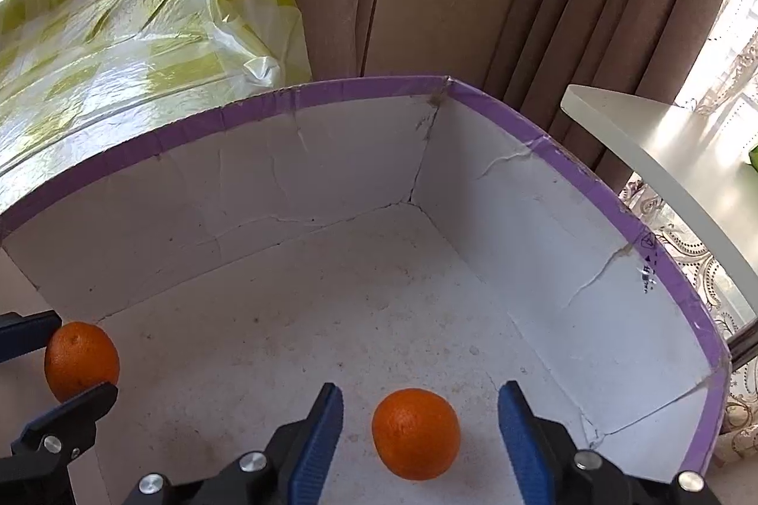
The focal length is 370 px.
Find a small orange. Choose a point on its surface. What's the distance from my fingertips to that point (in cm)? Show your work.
Where the fingertips would meet: at (424, 402), depth ≈ 12.9 cm
Small orange: at (415, 428), depth ≈ 16.0 cm
Ahead = object depth - fingertip depth = 16.0 - 12.9 = 3.1 cm
Right of the fingertips ≈ -0.4 cm
Down from the fingertips ≈ 2.2 cm
Total distance = sqrt(ahead^2 + right^2 + down^2) = sqrt(3.1^2 + (-0.4)^2 + 2.2^2) = 3.8 cm
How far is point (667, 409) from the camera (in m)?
0.159
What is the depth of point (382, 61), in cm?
53.3
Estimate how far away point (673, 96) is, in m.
0.420
